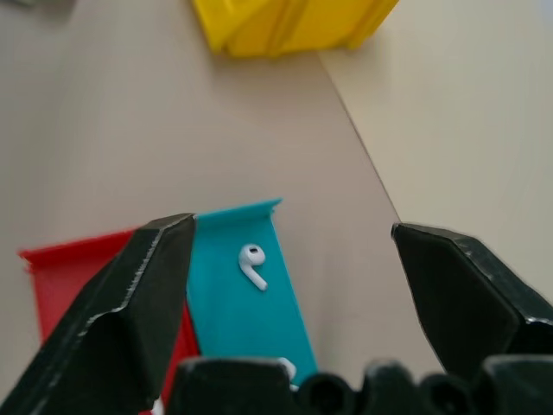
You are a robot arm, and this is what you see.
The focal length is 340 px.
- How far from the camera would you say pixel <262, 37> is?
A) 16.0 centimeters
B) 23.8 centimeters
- B
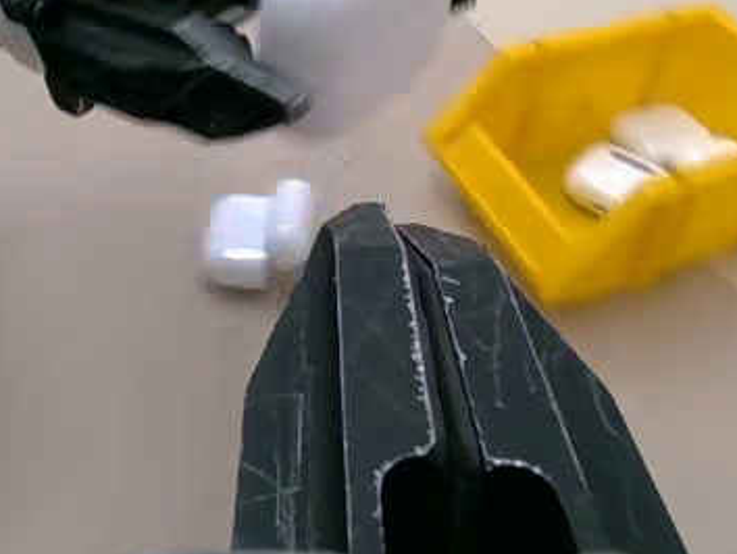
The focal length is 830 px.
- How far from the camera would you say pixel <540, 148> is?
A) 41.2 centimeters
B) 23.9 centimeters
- A
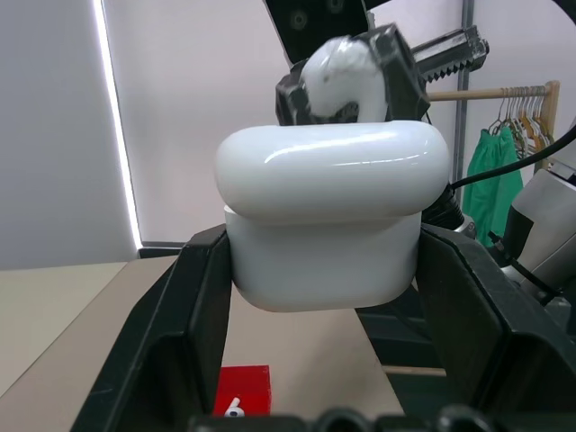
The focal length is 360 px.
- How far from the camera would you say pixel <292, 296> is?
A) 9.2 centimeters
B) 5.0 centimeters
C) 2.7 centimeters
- A
